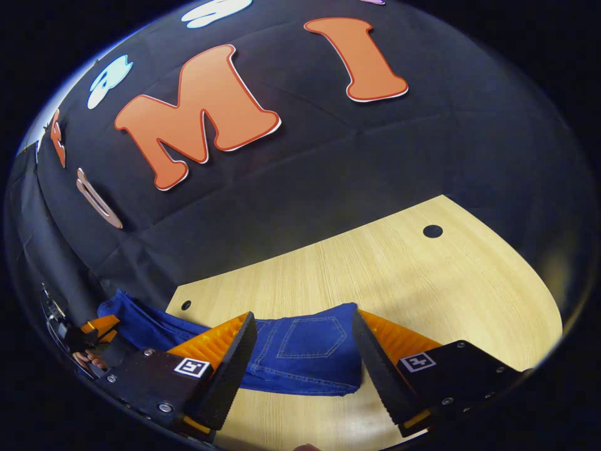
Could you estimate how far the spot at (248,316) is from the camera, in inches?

About 5.4 in

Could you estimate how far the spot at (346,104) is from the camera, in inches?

About 13.2 in

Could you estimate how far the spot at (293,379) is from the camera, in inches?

About 9.2 in

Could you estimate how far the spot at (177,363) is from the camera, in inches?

About 2.3 in

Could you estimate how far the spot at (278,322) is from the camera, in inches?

About 14.3 in

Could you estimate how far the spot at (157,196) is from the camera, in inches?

About 17.2 in

